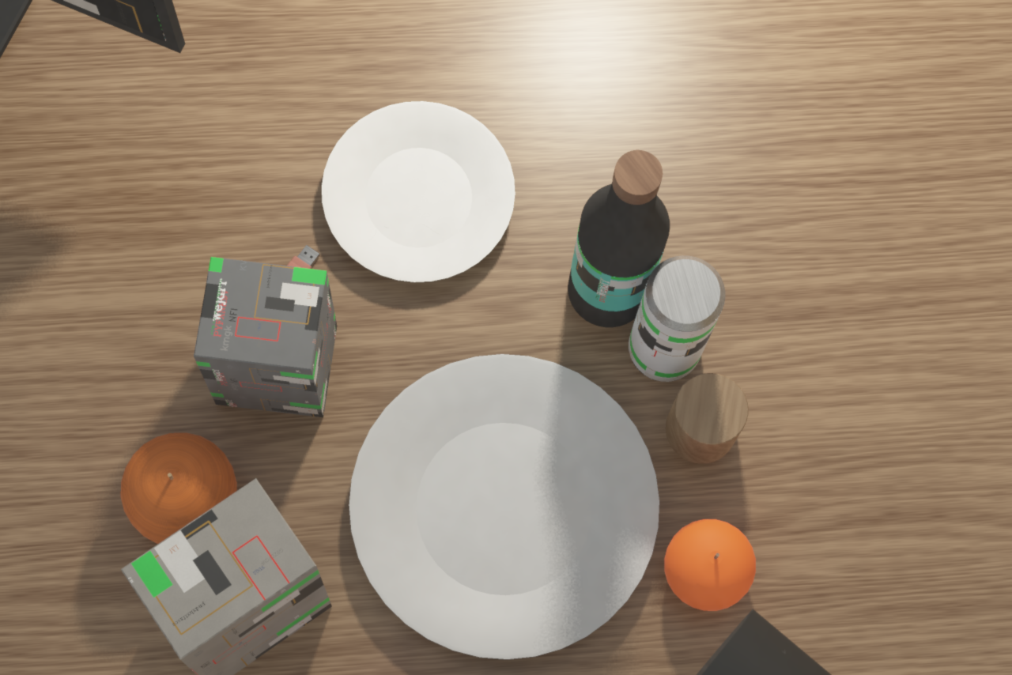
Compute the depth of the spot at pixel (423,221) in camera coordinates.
4.6 ft
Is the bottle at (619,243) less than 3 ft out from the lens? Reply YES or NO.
NO
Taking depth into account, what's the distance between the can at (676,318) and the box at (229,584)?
1.1 ft
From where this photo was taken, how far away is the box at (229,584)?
3.8 ft
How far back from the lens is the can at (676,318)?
4.1 ft
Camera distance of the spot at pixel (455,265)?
4.5 ft
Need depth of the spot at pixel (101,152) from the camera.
4.7 ft
